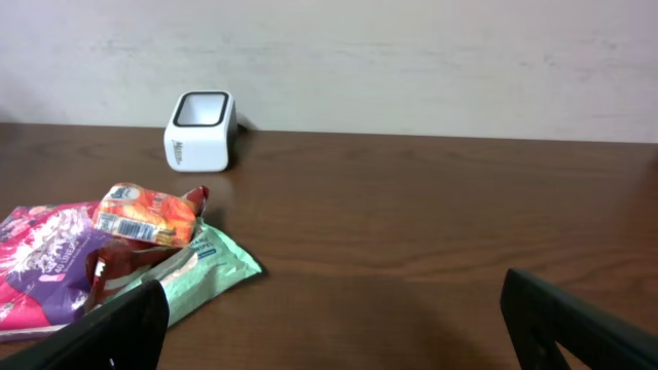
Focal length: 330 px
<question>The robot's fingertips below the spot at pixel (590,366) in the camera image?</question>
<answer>No.</answer>
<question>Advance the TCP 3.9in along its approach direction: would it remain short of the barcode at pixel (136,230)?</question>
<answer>yes</answer>
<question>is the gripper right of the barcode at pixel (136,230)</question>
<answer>yes</answer>
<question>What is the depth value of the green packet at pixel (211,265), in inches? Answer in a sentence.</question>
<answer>Measured from the camera, the green packet at pixel (211,265) is 10.8in away.</answer>
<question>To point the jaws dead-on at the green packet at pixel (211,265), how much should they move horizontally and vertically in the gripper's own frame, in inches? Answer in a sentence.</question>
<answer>The in-plane displacement from the gripper axis to the green packet at pixel (211,265) amounts to 3.8in to the left and 4.1in down.</answer>
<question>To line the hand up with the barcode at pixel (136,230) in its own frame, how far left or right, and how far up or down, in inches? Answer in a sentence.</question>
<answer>To center the barcode at pixel (136,230) on the tool axis, the gripper moves 5.9in to the left and 2.7in down.</answer>
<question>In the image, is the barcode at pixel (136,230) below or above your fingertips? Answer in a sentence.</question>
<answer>In the image, the barcode at pixel (136,230) is above the fingertips.</answer>
